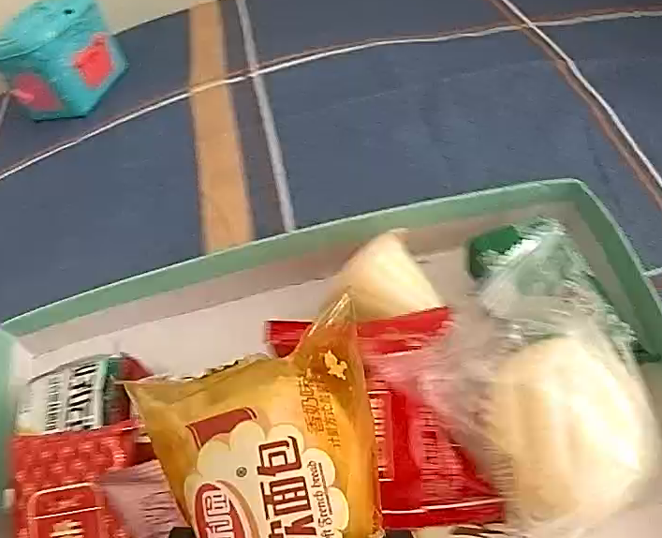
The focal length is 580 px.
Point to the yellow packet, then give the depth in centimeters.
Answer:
(273,529), 9.9 centimeters

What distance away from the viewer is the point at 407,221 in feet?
0.833

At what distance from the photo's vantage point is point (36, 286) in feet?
1.012

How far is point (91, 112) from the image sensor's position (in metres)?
0.414

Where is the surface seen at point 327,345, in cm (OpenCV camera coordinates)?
(-0.1, 1.8, 13.3)

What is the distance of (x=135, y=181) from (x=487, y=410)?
0.265m

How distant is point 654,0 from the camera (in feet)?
1.314

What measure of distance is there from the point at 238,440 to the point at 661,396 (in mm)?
175

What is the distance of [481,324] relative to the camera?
17.3cm

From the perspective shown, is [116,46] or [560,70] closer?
[560,70]

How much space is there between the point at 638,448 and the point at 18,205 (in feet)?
1.269

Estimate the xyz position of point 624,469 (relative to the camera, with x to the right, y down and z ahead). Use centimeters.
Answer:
(8.5, 5.3, 14.2)

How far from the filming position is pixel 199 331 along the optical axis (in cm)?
26.4

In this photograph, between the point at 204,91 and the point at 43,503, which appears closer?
the point at 43,503

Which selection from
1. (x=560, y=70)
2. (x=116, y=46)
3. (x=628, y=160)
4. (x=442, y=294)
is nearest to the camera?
(x=442, y=294)

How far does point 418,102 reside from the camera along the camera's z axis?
0.339 meters

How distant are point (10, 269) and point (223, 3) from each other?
1.016 feet

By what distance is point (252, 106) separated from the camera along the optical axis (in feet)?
1.190
